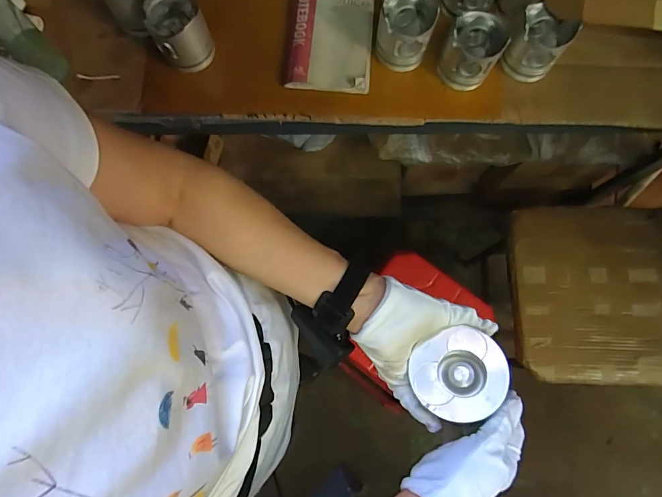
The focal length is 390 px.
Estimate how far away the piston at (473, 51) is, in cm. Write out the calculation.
Edge pixels: (491, 12), (453, 89)
Actual size ≈ 14.3 cm
Size in the image = √((491 − 453)² + (89 − 12)²) = 86 px
Depth = focal length × actual size / size in the image = 390 × 14.3 / 86 = 64.8 cm
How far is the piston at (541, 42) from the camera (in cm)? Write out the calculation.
Edge pixels: (546, 6), (509, 76)
Actual size ≈ 13.1 cm
Size in the image = √((546 − 509)² + (76 − 6)²) = 79 px
Depth = focal length × actual size / size in the image = 390 × 13.1 / 79 = 64.7 cm
